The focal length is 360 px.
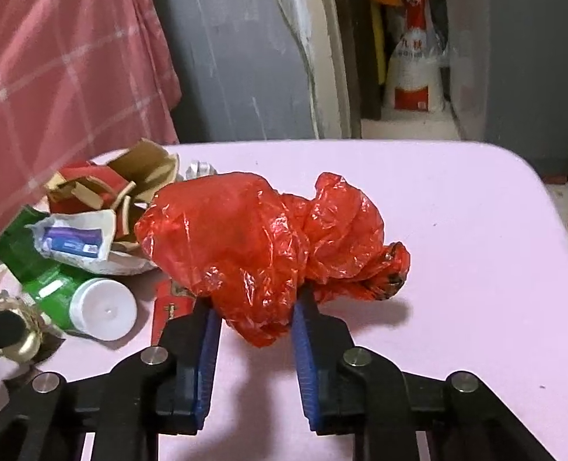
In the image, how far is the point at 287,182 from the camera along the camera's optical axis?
0.258m

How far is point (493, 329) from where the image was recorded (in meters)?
0.139

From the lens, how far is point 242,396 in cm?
13.9

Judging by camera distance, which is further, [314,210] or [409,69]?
[409,69]

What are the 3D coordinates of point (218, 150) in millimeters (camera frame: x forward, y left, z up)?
(319, 59, 73)

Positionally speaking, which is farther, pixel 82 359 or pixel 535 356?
pixel 82 359

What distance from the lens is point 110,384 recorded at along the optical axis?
0.067 metres

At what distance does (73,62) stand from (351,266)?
39.3 cm

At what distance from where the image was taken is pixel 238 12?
1.594 ft

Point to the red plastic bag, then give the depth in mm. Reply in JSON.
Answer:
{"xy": [265, 238], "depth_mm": 114}

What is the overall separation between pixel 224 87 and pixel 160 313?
508mm

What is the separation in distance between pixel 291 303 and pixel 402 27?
1.445m

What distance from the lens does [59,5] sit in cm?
28.8

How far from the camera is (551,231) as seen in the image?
0.560 feet

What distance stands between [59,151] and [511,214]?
427 millimetres

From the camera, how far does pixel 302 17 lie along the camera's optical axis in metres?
0.474

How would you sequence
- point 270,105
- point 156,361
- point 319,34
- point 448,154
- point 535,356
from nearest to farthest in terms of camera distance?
point 156,361 < point 535,356 < point 448,154 < point 319,34 < point 270,105

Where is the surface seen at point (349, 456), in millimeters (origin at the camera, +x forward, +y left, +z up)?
(112, -26, -84)
